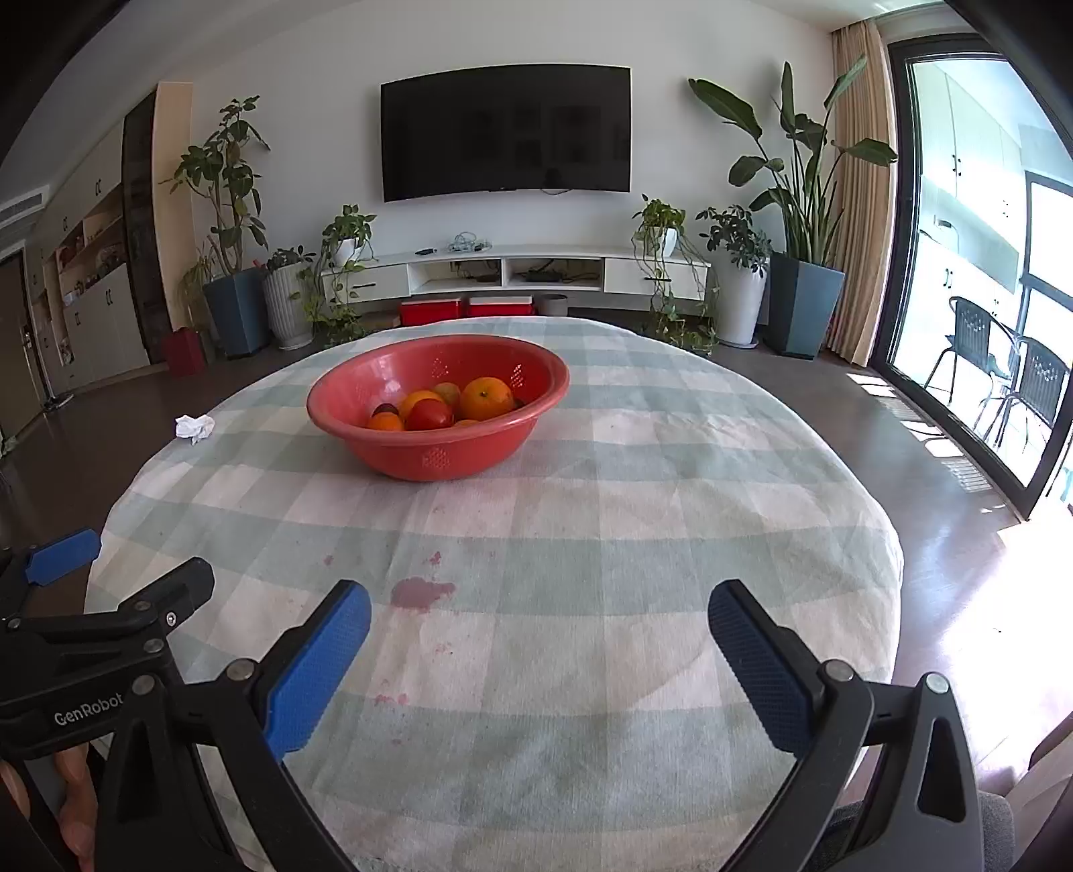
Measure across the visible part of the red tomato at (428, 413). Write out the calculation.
Physical span ≈ 3.2 cm
Endpoints: (408, 414), (452, 413)
Apparent span = √((452 - 408)² + (414 - 413)²) = 44 px
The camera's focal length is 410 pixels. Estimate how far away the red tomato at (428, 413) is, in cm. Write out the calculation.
Distance = focal length × physical span / apparent span = 410 × 3.2 / 44 = 29.8 cm
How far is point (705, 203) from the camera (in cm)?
176.9
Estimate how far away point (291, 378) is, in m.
0.437
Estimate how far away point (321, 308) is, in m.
1.922
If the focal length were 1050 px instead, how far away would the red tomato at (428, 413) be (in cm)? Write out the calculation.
Distance = focal length × physical span / apparent span = 1050 × 3.2 / 44 = 76.4 cm
